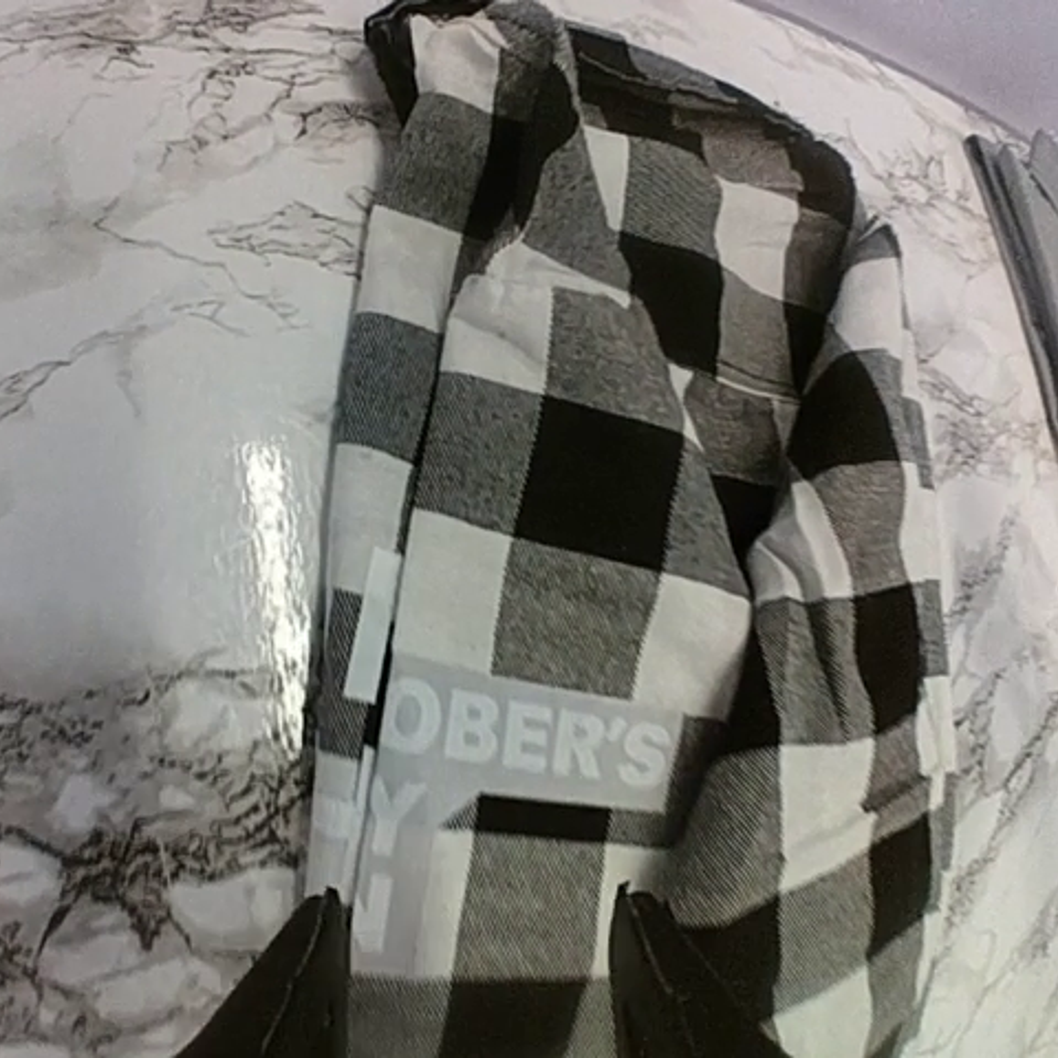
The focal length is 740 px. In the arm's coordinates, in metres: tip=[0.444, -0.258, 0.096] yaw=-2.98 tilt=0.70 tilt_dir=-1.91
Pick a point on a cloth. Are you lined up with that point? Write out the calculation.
Cloth: at (631, 538)
Where the gripper would land if lowered vertically: (373, 840)
Offset right in the picture ≈ 0.065 m
Offset up in the picture ≈ 0.067 m
Picture right, in the arm's axes = (cos(yaw), sin(yaw)) = (cos(-2.98), sin(-2.98)) = (-0.987, -0.161)
Picture up, in the arm's axes = (-sin(yaw), cos(yaw)) = (0.161, -0.987)
Move = offset right · picture right + offset up · picture up = 0.065 · (-0.987, -0.161) + 0.067 · (0.161, -0.987) = (-0.053, -0.077) m
New position = tip + move = (0.444, -0.258) + (-0.053, -0.077) = (0.391, -0.335) m
Length of the move = √((-0.053)² + (-0.077)²) = 0.093 m
Lined up (within 0.02 m)? 0.093 ≥ 0.02, so no
